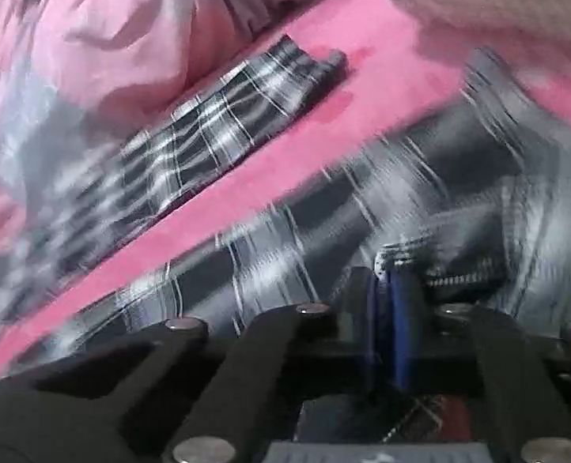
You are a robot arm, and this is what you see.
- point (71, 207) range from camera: 59.0 centimetres
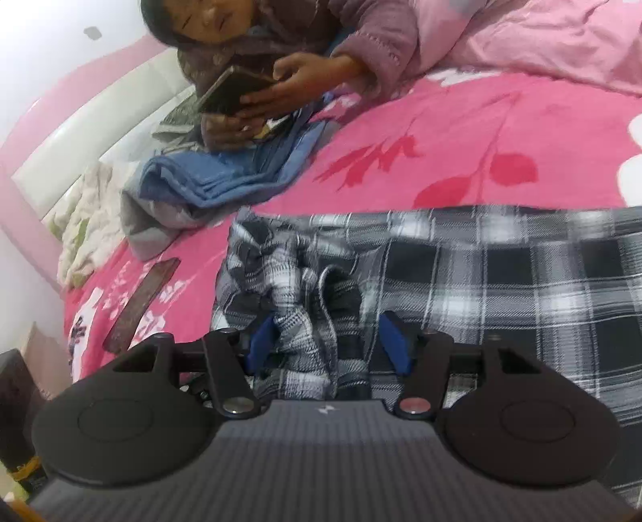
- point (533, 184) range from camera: 20.4 centimetres
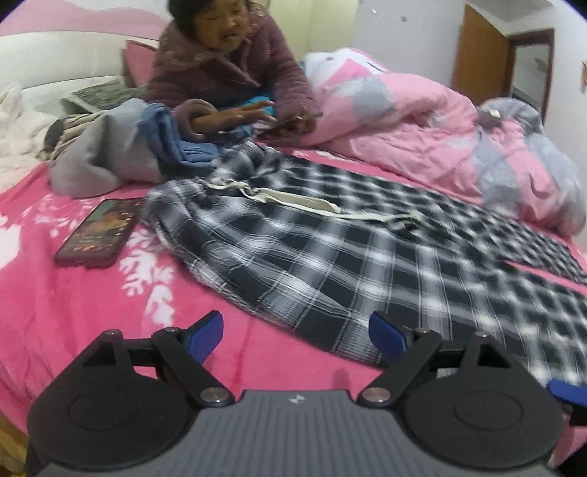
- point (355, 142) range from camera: 73.2 centimetres
